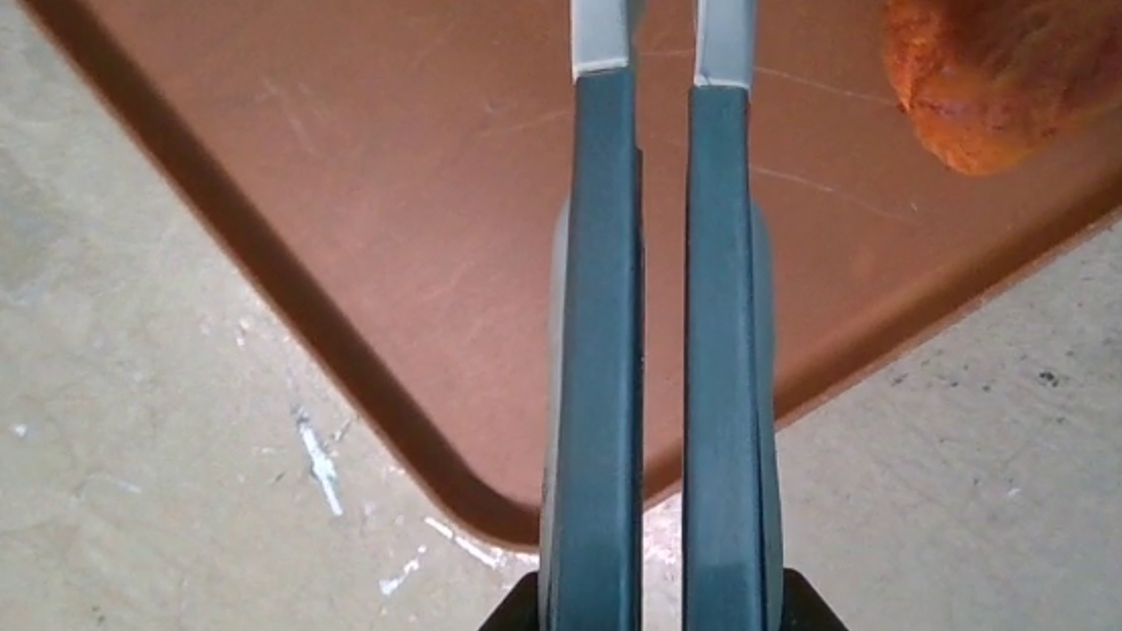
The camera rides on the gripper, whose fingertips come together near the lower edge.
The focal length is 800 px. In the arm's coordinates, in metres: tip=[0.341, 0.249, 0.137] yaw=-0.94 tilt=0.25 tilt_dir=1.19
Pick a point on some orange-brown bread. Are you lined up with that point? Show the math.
Orange-brown bread: at (1056, 1)
Spot straight below the gripper: (661, 611)
Gap right in the picture ≈ 0.063 m
Gap up in the picture ≈ 0.078 m
Picture right, in the arm's axes = (cos(yaw), sin(yaw)) = (cos(-0.94), sin(-0.94)) = (0.590, -0.808)
Picture up, in the arm's axes = (-sin(yaw), cos(yaw)) = (0.808, 0.590)
Move = gap right × picture right + gap up × picture up = 0.063 × (0.590, -0.808) + 0.078 × (0.808, 0.590) = (0.100, -0.005) m
New position = tip + move = (0.341, 0.249) + (0.100, -0.005) = (0.441, 0.244) m
Length of the move = √(0.100² + (-0.005)²) = 0.100 m
Lined up (within 0.02 m)? 0.100 ≥ 0.02, so no
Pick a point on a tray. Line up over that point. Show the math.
Tray: at (366, 82)
Spot straight below the gripper: (661, 611)
Gap right in the picture ≈ -0.095 m
Gap up in the picture ≈ 0.068 m
Picture right, in the arm's axes = (cos(yaw), sin(yaw)) = (cos(-0.94), sin(-0.94)) = (0.590, -0.808)
Picture up, in the arm's axes = (-sin(yaw), cos(yaw)) = (0.808, 0.590)
Move = gap right × picture right + gap up × picture up = -0.095 × (0.590, -0.808) + 0.068 × (0.808, 0.590) = (-0.001, 0.117) m
New position = tip + move = (0.341, 0.249) + (-0.001, 0.117) = (0.340, 0.366) m
Length of the move = √((-0.001)² + 0.117²) = 0.117 m
Lined up already (within 0.02 m)? 0.117 ≥ 0.02, so no
